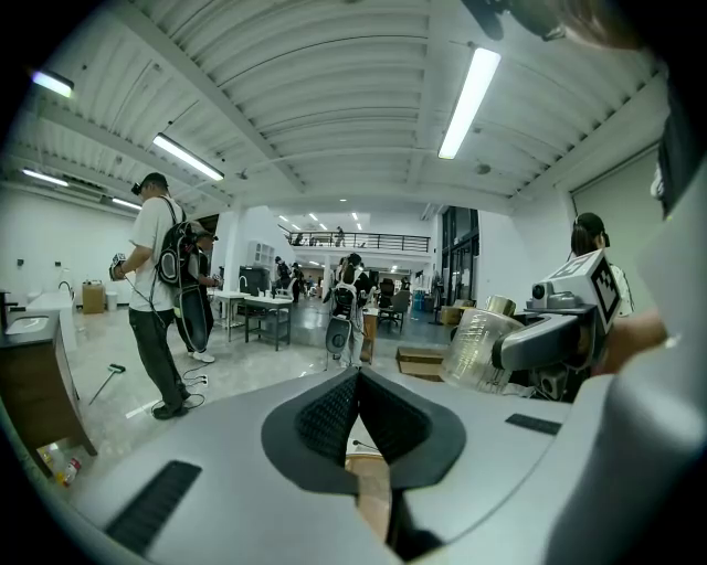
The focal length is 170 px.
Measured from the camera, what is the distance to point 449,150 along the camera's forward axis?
4.282ft

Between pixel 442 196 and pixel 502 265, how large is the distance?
5.963 feet

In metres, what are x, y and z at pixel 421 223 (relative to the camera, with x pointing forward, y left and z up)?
(5.181, -2.107, 2.065)

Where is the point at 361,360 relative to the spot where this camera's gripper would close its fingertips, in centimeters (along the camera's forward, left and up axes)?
(235.4, -5.2, -110.8)

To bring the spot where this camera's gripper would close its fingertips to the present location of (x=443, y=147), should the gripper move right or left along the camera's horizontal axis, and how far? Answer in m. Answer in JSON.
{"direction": "right", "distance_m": 0.847}

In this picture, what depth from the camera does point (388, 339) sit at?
2.708 m

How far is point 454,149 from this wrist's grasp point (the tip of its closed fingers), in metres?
2.068

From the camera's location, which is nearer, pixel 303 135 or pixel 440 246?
pixel 303 135

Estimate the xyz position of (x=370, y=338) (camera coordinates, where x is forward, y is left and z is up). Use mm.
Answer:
(2499, -195, -813)

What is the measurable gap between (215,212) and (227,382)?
3.973 meters

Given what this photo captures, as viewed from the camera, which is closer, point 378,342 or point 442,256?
point 378,342

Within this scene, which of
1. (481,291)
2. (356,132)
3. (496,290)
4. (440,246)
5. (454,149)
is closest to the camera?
(454,149)

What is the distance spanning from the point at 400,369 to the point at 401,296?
1.324m

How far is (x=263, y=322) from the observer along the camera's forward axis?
2875 millimetres

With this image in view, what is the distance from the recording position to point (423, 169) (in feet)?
6.953

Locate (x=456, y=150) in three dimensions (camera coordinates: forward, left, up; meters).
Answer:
(1.272, -0.998, 1.367)

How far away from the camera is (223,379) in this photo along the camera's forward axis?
54.78 inches

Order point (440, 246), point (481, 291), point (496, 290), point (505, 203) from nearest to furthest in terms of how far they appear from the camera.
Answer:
point (505, 203) < point (496, 290) < point (481, 291) < point (440, 246)

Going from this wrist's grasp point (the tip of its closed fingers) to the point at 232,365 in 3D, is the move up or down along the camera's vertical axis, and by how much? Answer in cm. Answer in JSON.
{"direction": "down", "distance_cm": 95.5}

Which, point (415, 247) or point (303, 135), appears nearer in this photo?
point (303, 135)

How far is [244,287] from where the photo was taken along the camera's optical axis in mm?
2760

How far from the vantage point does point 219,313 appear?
2.990 metres

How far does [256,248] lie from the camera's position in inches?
169.01

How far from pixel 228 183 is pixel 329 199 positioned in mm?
2108

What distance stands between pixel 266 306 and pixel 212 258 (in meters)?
2.575

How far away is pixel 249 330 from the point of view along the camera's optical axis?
8.467 ft

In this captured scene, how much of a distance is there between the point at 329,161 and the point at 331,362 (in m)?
2.966
